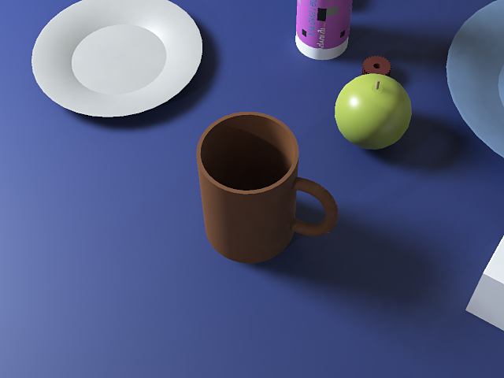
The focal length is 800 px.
Prompt: For my depth test, please say which of the mug seen at <252, 166> and the plate seen at <116, 56> is the farther object.
Response: the plate

Prompt: For my depth test, please say which of the surface at <160, 324> and the surface at <114, 151> is the farther object.
Response: the surface at <114, 151>

Prompt: What distance is there between the plate seen at <116, 56> and the surface at <253, 161>?
Response: 20.7 cm

Prompt: What depth does the camera see the surface at <310, 110> at?
Response: 74.2 cm

Prompt: What's the camera's distance to the surface at <352, 131>?
Response: 68.2 cm

